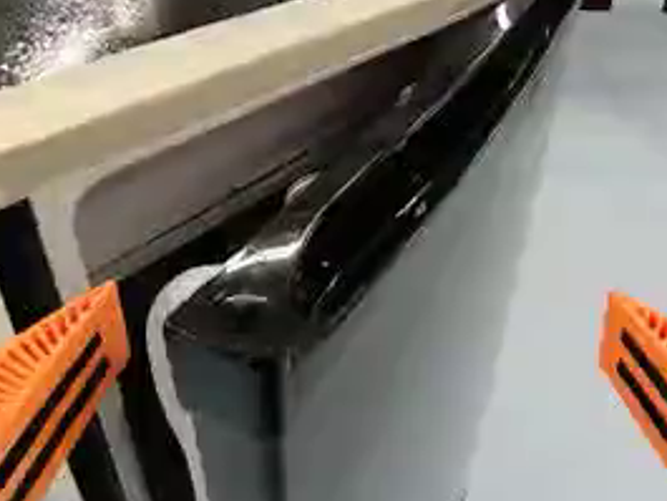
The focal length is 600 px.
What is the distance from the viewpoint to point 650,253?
1.397m

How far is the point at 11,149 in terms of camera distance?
216 millimetres

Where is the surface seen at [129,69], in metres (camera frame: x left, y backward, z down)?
(0.090, -0.264, -0.081)

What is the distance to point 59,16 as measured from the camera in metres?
0.315

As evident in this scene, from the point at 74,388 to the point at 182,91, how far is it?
0.141 metres

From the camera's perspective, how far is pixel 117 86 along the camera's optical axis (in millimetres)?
250

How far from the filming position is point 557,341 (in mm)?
1184

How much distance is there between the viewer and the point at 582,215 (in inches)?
59.08

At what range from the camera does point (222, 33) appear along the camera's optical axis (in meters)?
0.295

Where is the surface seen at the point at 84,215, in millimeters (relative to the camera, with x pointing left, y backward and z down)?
(102, -254, -15)

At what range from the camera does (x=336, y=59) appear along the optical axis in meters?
0.319

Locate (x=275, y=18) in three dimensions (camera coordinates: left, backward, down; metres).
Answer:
(0.031, -0.314, -0.125)

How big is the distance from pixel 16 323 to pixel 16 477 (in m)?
0.135

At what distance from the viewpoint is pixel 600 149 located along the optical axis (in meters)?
1.759
